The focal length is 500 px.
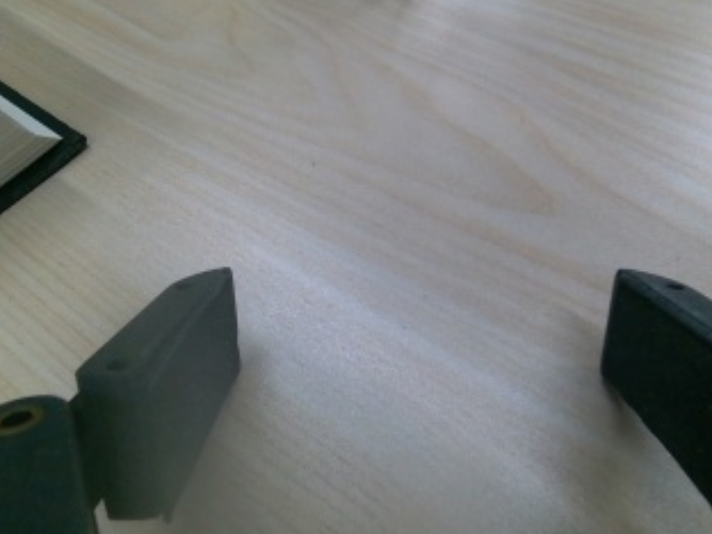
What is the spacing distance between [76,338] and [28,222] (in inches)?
1.45

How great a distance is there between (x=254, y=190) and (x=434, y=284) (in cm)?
5.2

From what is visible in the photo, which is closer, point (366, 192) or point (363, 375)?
point (363, 375)

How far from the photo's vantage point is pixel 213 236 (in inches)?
4.79

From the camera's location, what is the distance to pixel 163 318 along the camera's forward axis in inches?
2.84

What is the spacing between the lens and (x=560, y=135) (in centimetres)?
13.4

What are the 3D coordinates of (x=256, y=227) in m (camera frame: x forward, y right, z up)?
(0.123, -0.024, 0.010)

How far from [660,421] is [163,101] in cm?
14.4

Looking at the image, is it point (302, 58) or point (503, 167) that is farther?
point (302, 58)

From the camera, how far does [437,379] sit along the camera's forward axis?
4.04 inches

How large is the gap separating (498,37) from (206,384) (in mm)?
138

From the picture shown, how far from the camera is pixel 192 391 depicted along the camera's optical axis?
0.071 m

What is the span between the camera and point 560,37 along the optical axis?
0.154 meters

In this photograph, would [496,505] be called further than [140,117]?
No

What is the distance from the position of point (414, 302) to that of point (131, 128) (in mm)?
93

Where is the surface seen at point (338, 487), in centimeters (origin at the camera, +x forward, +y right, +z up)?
(9.3, -0.3, -4.2)

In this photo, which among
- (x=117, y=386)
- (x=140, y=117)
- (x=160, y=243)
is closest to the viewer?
(x=117, y=386)

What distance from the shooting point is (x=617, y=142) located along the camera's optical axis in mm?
133

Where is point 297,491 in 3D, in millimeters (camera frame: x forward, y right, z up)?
(93, -11, -42)

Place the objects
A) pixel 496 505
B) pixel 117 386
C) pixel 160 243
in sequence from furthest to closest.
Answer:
pixel 160 243, pixel 496 505, pixel 117 386

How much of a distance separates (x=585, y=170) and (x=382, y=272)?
6.2 cm

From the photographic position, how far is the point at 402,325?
4.29 inches

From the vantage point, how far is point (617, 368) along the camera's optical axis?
0.301 ft
